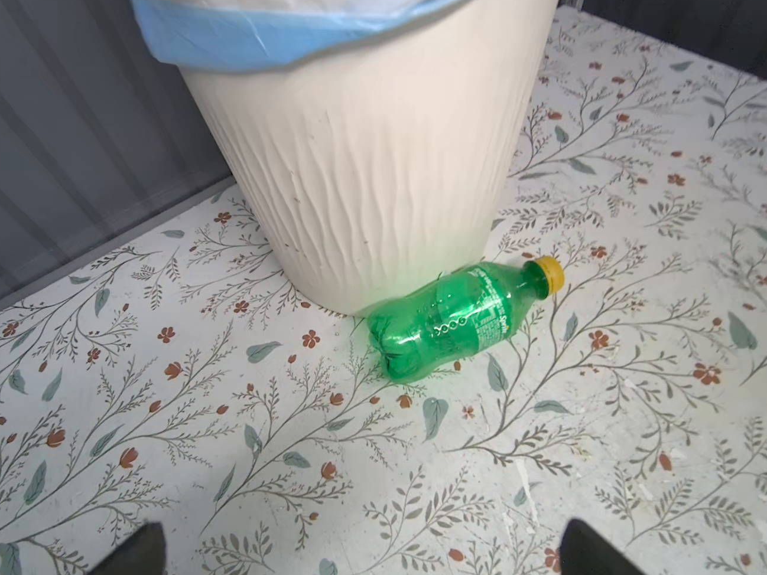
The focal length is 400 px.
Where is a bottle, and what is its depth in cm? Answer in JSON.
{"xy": [428, 327], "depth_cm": 28.8}
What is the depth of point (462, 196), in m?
0.261
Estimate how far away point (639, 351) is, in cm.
31.8
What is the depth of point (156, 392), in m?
0.350
